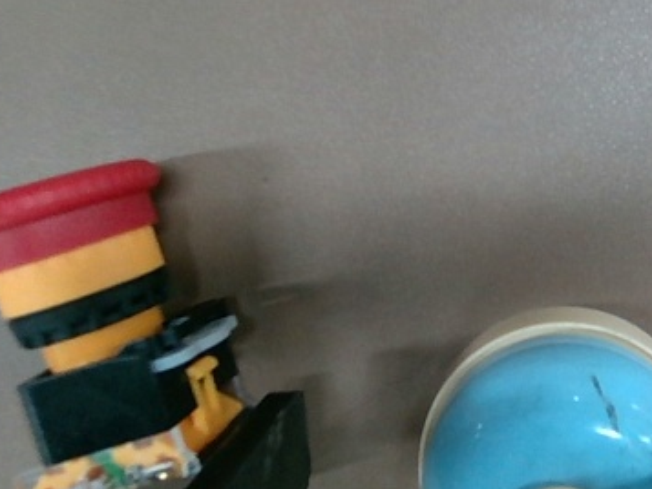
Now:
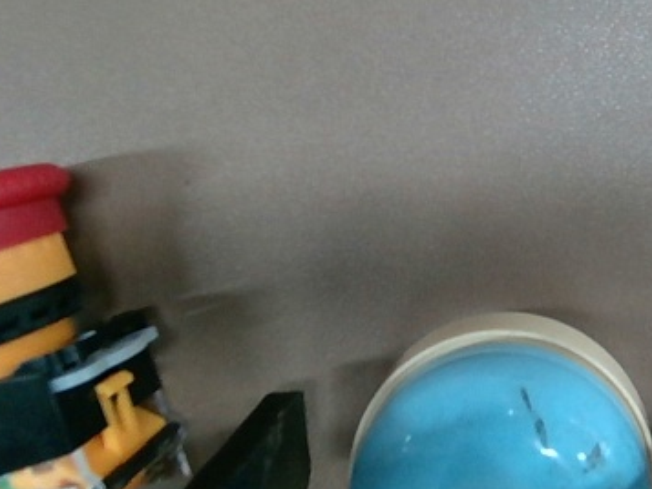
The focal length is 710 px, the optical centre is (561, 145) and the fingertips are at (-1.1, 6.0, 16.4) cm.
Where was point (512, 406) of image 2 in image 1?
[583, 393]
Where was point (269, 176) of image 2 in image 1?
[342, 174]
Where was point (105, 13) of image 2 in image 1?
[191, 19]
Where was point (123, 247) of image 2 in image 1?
[207, 239]
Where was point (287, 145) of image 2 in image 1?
[360, 145]
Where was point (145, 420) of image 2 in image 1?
[226, 404]
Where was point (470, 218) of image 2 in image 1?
[532, 217]
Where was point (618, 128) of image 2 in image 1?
out of view
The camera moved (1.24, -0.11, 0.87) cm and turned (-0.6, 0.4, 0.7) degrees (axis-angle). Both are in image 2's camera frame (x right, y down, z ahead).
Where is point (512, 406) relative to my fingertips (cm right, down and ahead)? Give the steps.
Same point in image 1: (583, 393)
Lens distortion: small
Without the rotation = (583, 393) rotated by (0.6, -0.4, -0.7) degrees = (581, 384)
Shift in x = 581 - 512 = 69 px
Pixels from centre = 581 - 561 = 20 px
Depth = (focal length * move right - pixels from centre * move ahead) / shift = (710 * 1.24 - 20 * 0.87) / 69 = (880.4 - 17.4) / 69 = 863 / 69 = 12.5 cm
Right of the camera = (x - centre x) * depth / focal length = (512 - 561) * 12.5 / 710 = -0.9 cm
Down from the camera = (y - centre y) * depth / focal length = (406 - 145) * 12.5 / 710 = 4.6 cm
Offset = (right, down, depth) - fingertips = (-0.9, 4.6, 12.5) - (-1.1, 6.0, 16.4) = (0.2, -1.4, -3.9) cm
Between the fingers? maybe
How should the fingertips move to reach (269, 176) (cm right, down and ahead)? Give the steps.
Same point in image 1: (342, 174)
Lens distortion: small
Without the rotation = (342, 174) rotated by (0.6, -0.4, -0.7) degrees = (337, 169)
Shift in x = 337 - 269 = 68 px
Pixels from centre = 337 - 561 = -224 px
Depth = (focal length * move right - pixels from centre * move ahead) / shift = (710 * 1.24 - (-224) * 0.87) / 68 = (880.4 - (-194.88)) / 68 = 1075.28 / 68 = 15.8 cm
Right of the camera = (x - centre x) * depth / focal length = (269 - 561) * 15.8 / 710 = -6.5 cm
Down from the camera = (y - centre y) * depth / focal length = (176 - 145) * 15.8 / 710 = 0.7 cm
Offset = (right, down, depth) - fingertips = (-6.5, 0.7, 15.8) - (-1.1, 6.0, 16.4) = (-5.4, -5.3, -0.6) cm
Between the fingers? no
